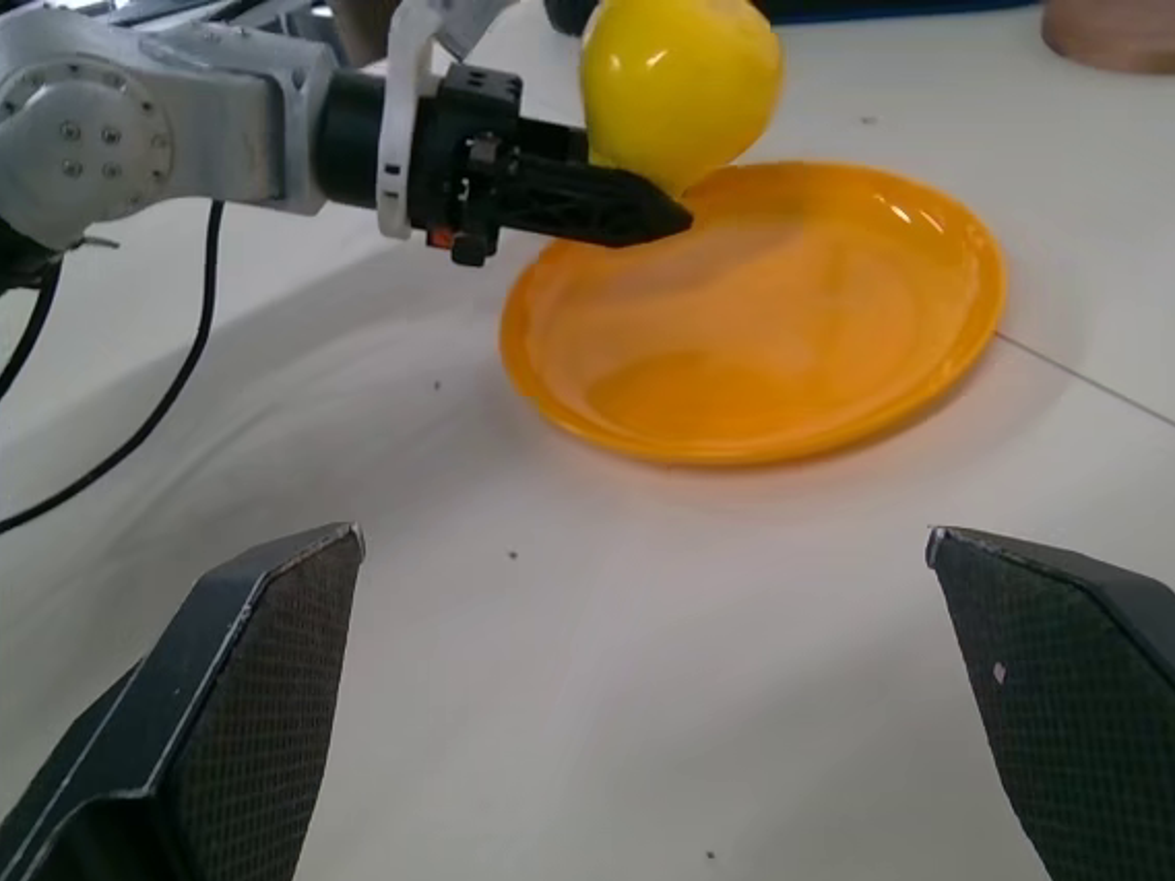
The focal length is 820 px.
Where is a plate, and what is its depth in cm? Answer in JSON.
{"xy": [785, 308], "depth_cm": 32.4}
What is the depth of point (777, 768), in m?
0.206
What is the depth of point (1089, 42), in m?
0.421
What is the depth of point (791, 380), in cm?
29.3
